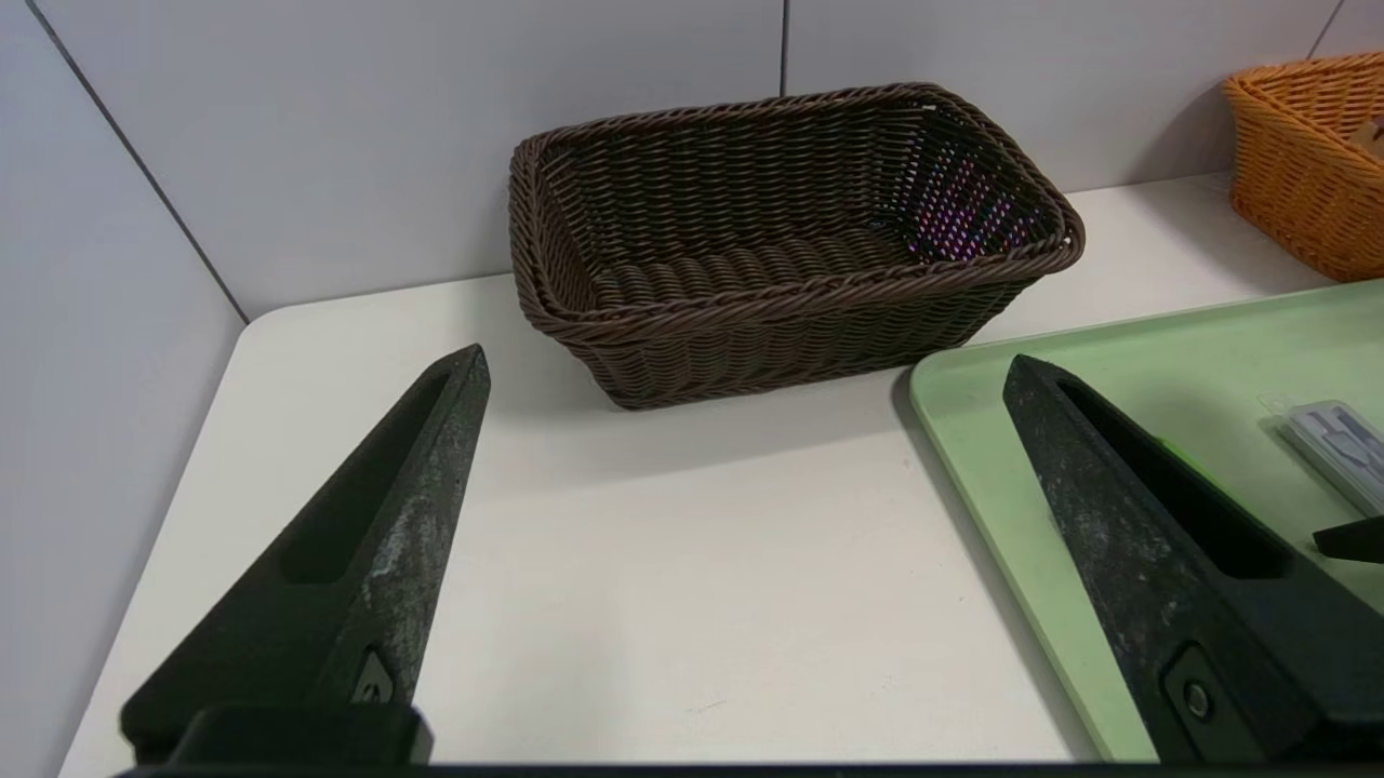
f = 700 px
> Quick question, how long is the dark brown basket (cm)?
29.8 cm.
